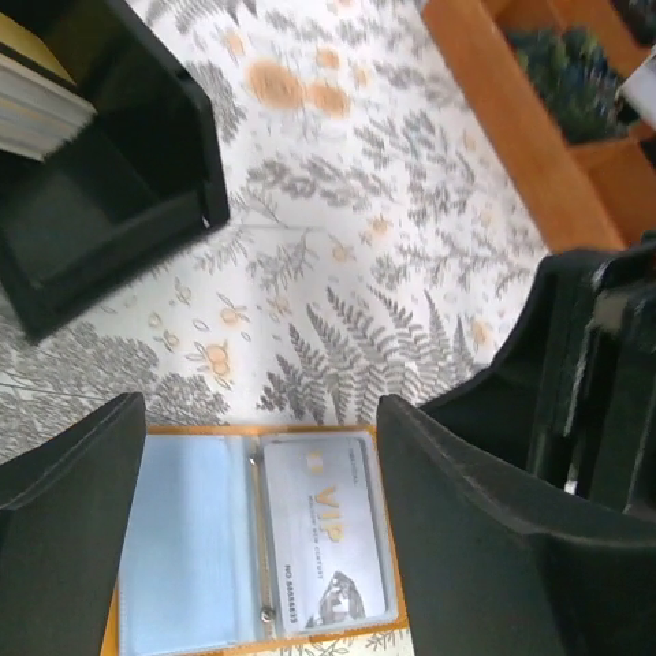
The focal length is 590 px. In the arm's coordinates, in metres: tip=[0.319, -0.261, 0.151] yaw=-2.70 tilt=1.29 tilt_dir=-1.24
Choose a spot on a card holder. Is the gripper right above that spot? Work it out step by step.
Card holder: at (257, 566)
Where the gripper would land: (150, 485)
Offset right in the picture ≈ 0.054 m
Offset up in the picture ≈ -0.035 m
Picture right, in the arm's axes = (cos(yaw), sin(yaw)) = (cos(-2.70), sin(-2.70)) = (-0.904, -0.427)
Picture up, in the arm's axes = (-sin(yaw), cos(yaw)) = (0.427, -0.904)
Move = offset right · picture right + offset up · picture up = 0.054 · (-0.904, -0.427) + (-0.035) · (0.427, -0.904) = (-0.064, 0.009) m
Target = tip + move = (0.319, -0.261) + (-0.064, 0.009) = (0.255, -0.252) m
Length of the move = √((-0.064)² + 0.009²) = 0.065 m
Lined up (within 0.02 m)? 0.065 ≥ 0.02, so no
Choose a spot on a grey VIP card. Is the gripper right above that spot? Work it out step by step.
Grey VIP card: at (325, 547)
Where the gripper would land: (150, 485)
Offset right in the picture ≈ 0.085 m
Offset up in the picture ≈ -0.026 m
Picture right, in the arm's axes = (cos(yaw), sin(yaw)) = (cos(-2.70), sin(-2.70)) = (-0.904, -0.427)
Picture up, in the arm's axes = (-sin(yaw), cos(yaw)) = (0.427, -0.904)
Move = offset right · picture right + offset up · picture up = 0.085 · (-0.904, -0.427) + (-0.026) · (0.427, -0.904) = (-0.088, -0.013) m
Target = tip + move = (0.319, -0.261) + (-0.088, -0.013) = (0.231, -0.274) m
Length of the move = √((-0.088)² + (-0.013)²) = 0.089 m
Lined up (within 0.02 m)? 0.089 ≥ 0.02, so no
